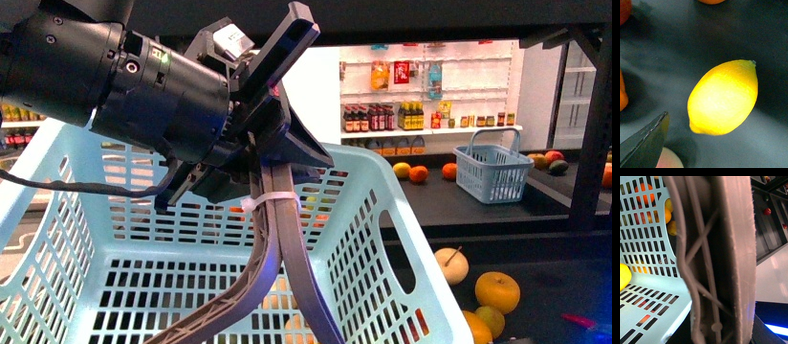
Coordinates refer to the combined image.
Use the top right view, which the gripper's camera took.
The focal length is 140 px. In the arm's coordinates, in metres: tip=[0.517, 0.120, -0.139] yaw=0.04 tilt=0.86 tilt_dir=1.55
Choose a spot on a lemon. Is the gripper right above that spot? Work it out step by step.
Lemon: pixel (723, 98)
Spot straight below the gripper: (723, 119)
Error right in the picture: about 0.000 m
Error up in the picture: about 0.018 m
Picture right, in the arm's axes = (cos(yaw), sin(yaw)) = (cos(0.04), sin(0.04)) = (0.999, 0.040)
Picture up, in the arm's axes = (-sin(yaw), cos(yaw)) = (-0.040, 0.999)
Move = error right * picture right + error up * picture up = 0.000 * (0.999, 0.040) + 0.018 * (-0.040, 0.999) = (-0.001, 0.018) m
New position = tip + move = (0.517, 0.120) + (-0.001, 0.018) = (0.516, 0.138) m
Distance to move = sqrt((-0.001)^2 + 0.018^2) = 0.018 m
Lined up (within 0.02 m)? 0.018 < 0.02, so yes
